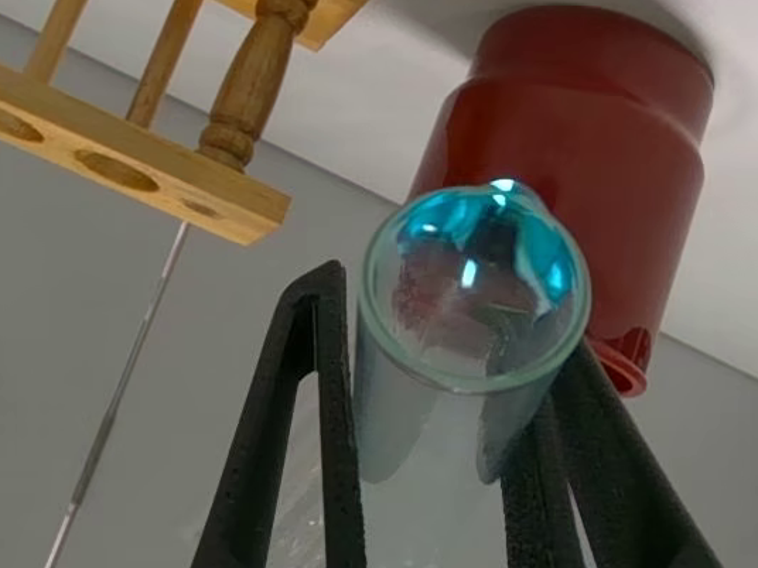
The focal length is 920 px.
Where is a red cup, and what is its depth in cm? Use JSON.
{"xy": [574, 112], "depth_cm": 23.0}
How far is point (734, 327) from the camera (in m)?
0.48
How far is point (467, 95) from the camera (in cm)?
25.3
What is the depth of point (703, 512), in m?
0.55
